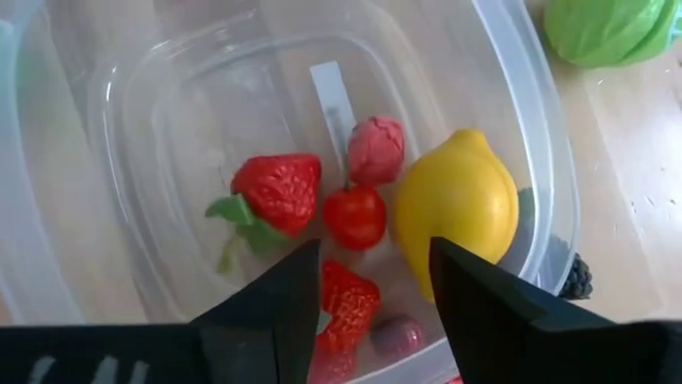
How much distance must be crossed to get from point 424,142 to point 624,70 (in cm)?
10.9

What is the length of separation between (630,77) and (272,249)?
190mm

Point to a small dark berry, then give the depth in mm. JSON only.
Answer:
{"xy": [577, 278], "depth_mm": 141}

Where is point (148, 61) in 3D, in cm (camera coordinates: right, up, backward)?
(-8.6, 5.7, -14.8)

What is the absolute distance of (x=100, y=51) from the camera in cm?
14.6

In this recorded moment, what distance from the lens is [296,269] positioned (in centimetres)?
8.2

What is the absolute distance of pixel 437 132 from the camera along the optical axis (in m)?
0.16

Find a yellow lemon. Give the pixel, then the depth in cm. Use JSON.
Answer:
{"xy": [453, 208], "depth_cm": 11.0}

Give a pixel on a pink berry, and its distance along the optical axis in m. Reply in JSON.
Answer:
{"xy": [375, 149], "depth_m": 0.127}

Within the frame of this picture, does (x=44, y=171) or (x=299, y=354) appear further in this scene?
(x=44, y=171)

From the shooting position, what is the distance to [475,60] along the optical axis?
0.532 feet

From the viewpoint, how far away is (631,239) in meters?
0.16

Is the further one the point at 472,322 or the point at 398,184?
the point at 398,184

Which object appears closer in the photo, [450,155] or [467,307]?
[467,307]

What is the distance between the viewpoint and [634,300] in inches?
6.40

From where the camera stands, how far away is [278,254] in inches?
5.79

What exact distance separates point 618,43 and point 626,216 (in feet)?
0.26

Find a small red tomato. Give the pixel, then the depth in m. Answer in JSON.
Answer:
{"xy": [355, 217], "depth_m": 0.125}

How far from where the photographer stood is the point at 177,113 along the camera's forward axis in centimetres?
14.8

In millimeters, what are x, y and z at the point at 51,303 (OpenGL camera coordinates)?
(-119, -44, -138)

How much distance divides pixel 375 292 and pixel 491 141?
0.09 metres
